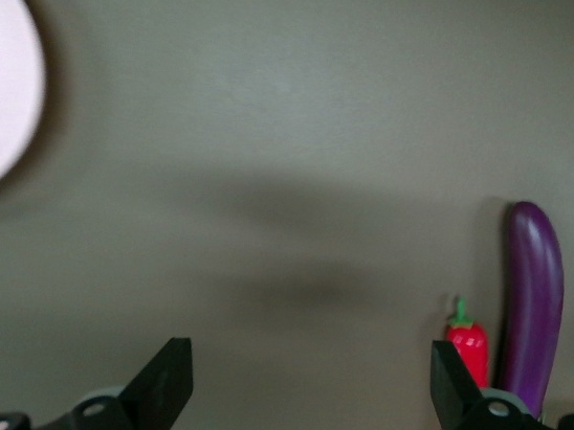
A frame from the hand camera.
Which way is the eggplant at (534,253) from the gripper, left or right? Right
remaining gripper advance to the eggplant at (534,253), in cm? 14.3 cm
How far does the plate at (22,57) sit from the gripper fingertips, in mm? 273 mm
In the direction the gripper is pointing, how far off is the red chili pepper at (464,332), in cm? 15.7 cm
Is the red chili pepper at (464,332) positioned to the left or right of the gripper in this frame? Right
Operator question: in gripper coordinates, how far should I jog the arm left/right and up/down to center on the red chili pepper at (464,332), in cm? 11.2 cm to the right and 6.3 cm down
